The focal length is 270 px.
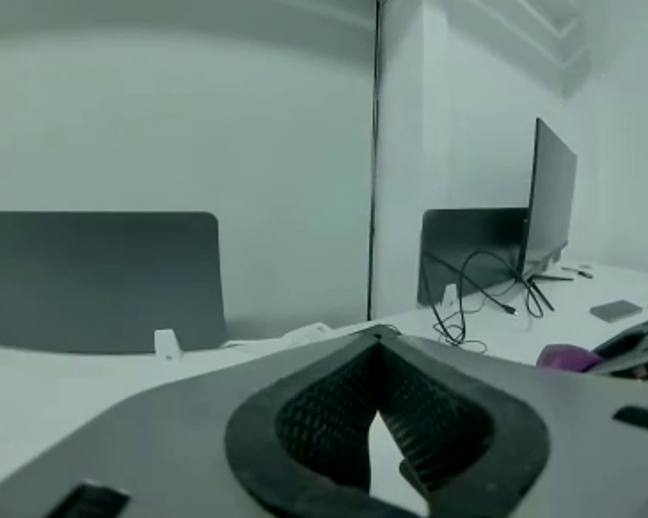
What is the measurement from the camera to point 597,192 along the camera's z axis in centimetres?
83.4

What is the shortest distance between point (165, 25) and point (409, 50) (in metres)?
0.676

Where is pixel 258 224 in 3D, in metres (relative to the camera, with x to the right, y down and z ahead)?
(-0.179, -0.090, 0.729)

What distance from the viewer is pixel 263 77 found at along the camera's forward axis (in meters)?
0.624

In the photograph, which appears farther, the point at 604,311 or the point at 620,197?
the point at 620,197

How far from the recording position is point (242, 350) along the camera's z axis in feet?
1.669

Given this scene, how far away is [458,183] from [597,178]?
0.911m

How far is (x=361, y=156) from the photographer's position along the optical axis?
77.4cm

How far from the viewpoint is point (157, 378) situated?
0.406 meters

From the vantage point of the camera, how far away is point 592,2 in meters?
0.515

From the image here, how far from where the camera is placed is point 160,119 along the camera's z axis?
0.581 metres

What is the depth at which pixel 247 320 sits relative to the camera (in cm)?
78.4

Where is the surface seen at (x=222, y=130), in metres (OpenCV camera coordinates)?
(-0.272, -0.319, 0.636)

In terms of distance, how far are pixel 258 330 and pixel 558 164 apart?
98.3 cm

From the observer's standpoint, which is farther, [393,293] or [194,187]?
[393,293]

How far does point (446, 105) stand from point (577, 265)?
1.001 metres

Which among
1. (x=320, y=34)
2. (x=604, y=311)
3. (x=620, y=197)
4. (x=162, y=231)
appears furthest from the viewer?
(x=620, y=197)

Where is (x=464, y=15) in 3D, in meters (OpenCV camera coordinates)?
(0.418, -0.768, 0.548)

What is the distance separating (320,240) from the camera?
31.41 inches

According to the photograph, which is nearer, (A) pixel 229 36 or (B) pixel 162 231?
(B) pixel 162 231

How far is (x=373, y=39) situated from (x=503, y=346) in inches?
37.28

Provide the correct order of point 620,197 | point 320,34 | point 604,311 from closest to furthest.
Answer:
point 604,311 < point 320,34 < point 620,197

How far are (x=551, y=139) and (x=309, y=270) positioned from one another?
748 mm
